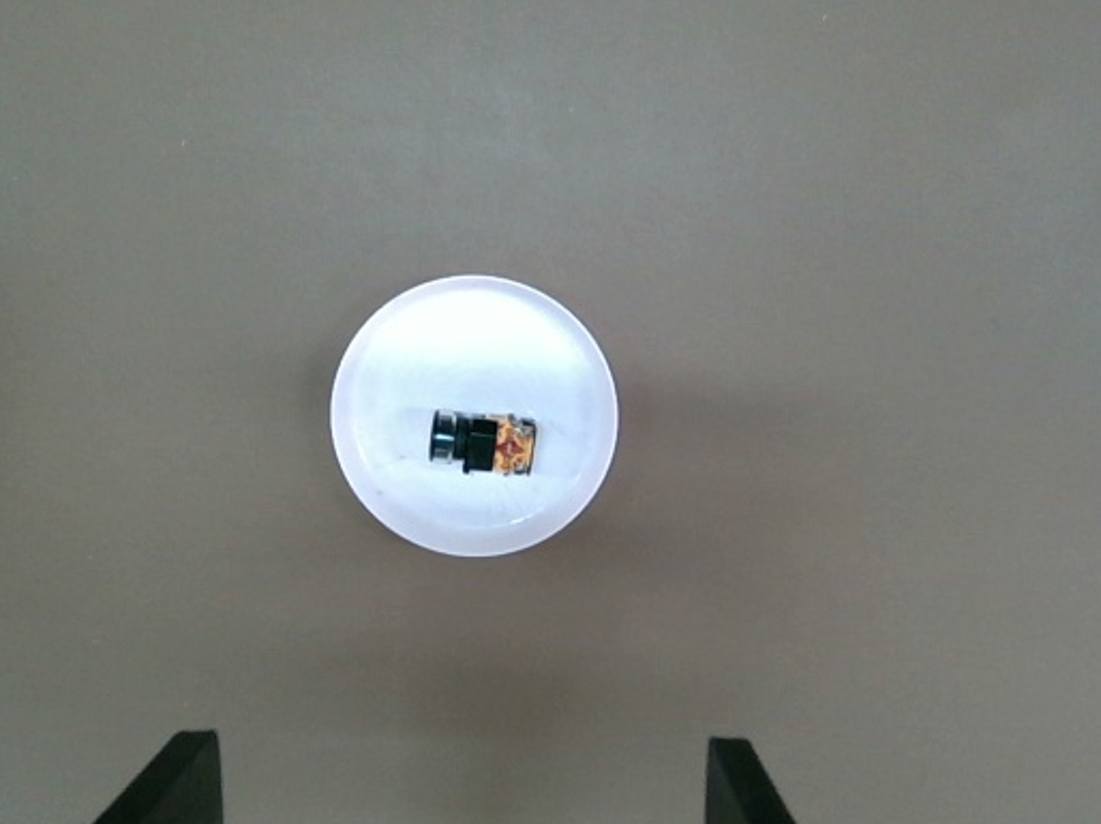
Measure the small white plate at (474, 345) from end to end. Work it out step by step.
Real size ≈ 18.6 cm
Opposite edges: (330, 416), (617, 416)
Size in pixels = 617 - 330 = 287 px
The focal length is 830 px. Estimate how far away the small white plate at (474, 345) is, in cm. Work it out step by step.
Depth = focal length * real size / size in pixels = 830 * 18.6 / 287 = 53.8 cm
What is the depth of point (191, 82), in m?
0.504
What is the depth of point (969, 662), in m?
0.599
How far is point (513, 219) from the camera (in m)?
0.525
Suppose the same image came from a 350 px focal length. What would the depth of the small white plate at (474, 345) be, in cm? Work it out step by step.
Depth = focal length * real size / size in pixels = 350 * 18.6 / 287 = 22.7 cm
